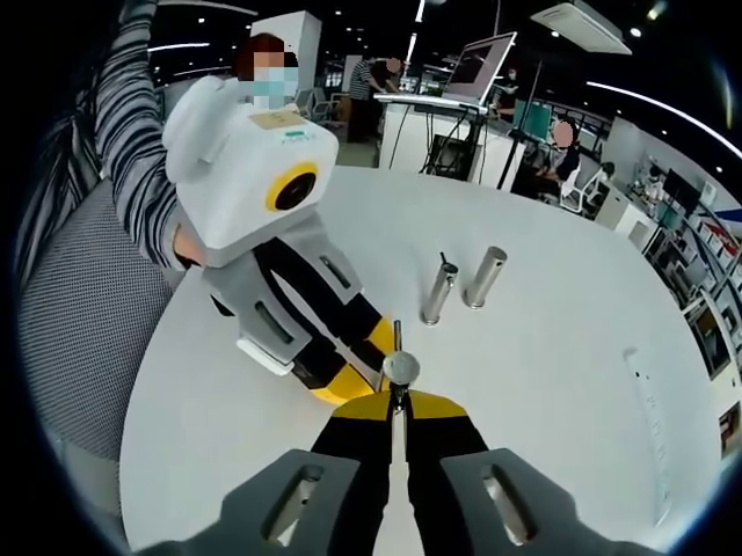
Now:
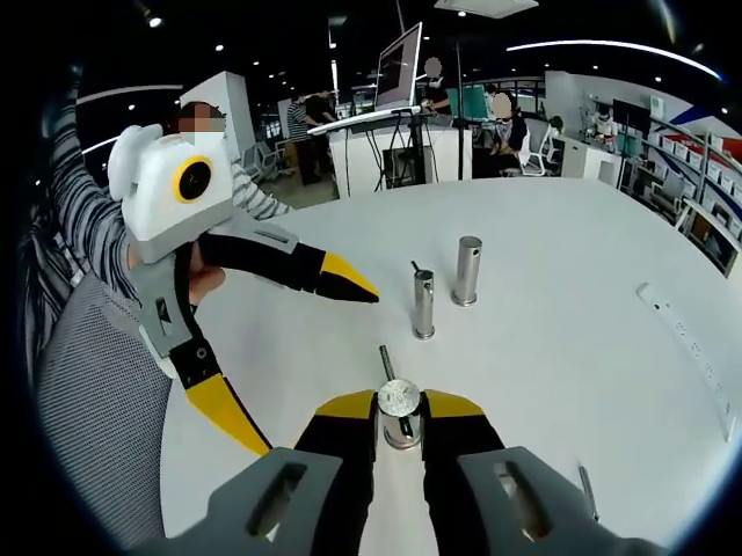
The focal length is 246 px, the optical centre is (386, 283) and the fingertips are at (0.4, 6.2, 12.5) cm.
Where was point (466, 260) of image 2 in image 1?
[487, 268]
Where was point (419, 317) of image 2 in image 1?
[430, 304]
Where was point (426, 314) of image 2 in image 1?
[437, 303]
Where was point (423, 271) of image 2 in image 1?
[450, 265]
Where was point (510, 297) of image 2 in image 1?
[514, 314]
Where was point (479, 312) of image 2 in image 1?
[483, 317]
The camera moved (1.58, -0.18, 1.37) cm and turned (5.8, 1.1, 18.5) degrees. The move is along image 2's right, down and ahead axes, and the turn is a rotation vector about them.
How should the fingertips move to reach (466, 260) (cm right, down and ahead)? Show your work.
Same point in image 1: (487, 268)
Lens distortion: too large to triangulate
Depth ≈ 19.8 cm
Right of the camera ≈ 6.7 cm
Down from the camera ≈ -1.9 cm
From the fingertips = (right, down, depth) - fingertips = (6.7, -1.9, 19.8) - (0.4, 6.2, 12.5) = (6.3, -8.1, 7.3) cm
Between the fingers? no
